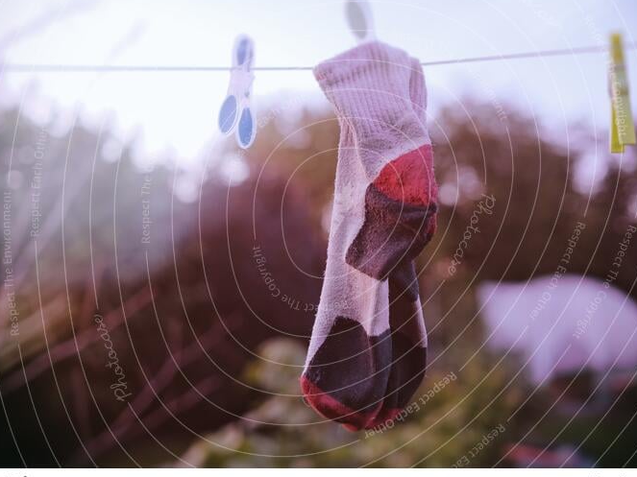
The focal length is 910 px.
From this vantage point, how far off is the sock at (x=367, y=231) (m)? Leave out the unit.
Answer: 0.575
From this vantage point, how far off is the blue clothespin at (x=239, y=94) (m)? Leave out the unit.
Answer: 0.631
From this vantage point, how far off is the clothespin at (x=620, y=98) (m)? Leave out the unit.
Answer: 0.671
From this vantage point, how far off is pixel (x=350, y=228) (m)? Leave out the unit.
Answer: 0.581
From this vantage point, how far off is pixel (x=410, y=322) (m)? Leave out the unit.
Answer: 0.604
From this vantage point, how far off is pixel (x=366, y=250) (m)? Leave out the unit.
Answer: 0.576
